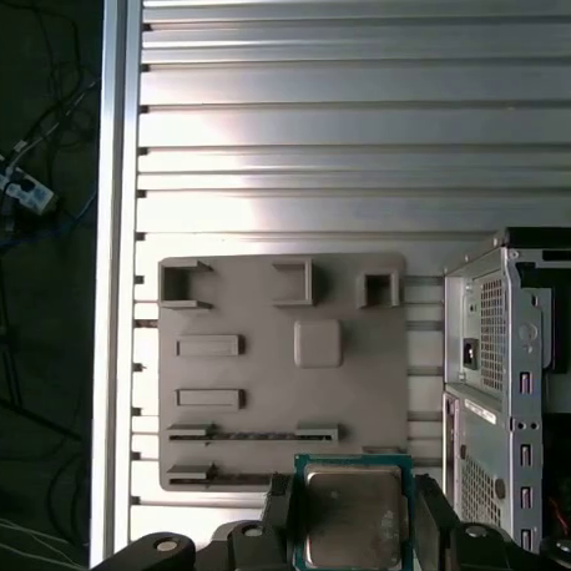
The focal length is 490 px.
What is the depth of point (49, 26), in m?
1.33
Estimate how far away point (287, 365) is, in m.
0.43
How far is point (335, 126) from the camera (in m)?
0.45
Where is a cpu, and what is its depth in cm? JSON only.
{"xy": [352, 518], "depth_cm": 15.1}
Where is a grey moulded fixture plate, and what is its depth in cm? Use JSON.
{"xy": [284, 374], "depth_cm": 43.1}
